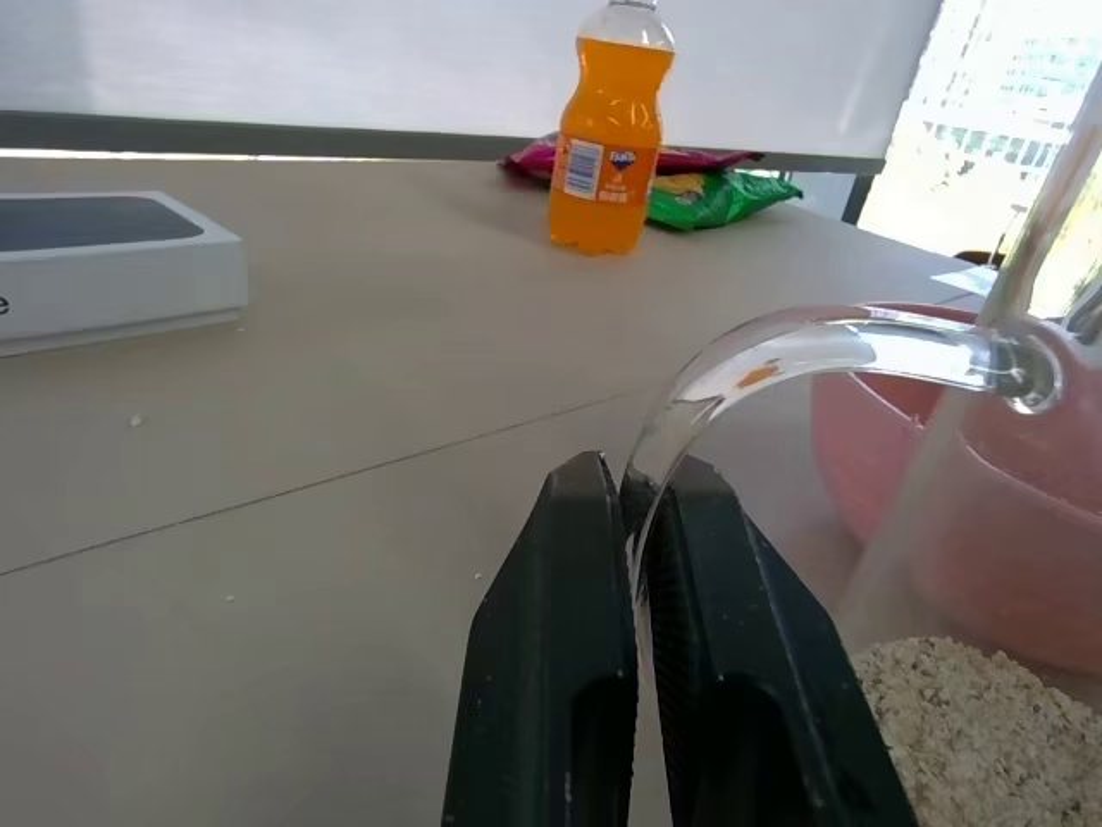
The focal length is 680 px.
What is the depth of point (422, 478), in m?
0.198
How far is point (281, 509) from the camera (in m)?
0.176
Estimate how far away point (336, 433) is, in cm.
21.1
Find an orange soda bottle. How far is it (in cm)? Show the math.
Location: (610, 130)
Edges: (564, 115), (660, 135)
Size in pixels = sqrt((660 - 564)^2 + (135 - 115)^2) = 98 px
Physical size ≈ 5.9 cm
Distance from the camera = focal length * physical size / size in pixels = 680 * 5.9 / 98 = 40.9 cm
